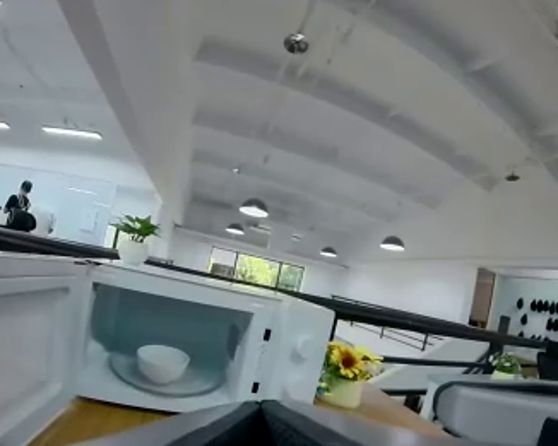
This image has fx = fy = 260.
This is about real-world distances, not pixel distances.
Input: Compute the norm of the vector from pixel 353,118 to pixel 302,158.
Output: about 1.331 m
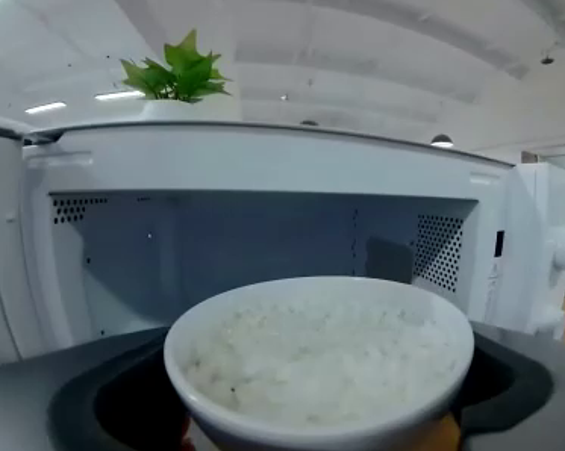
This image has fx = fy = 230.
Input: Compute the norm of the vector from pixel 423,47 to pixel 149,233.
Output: about 4.742 m
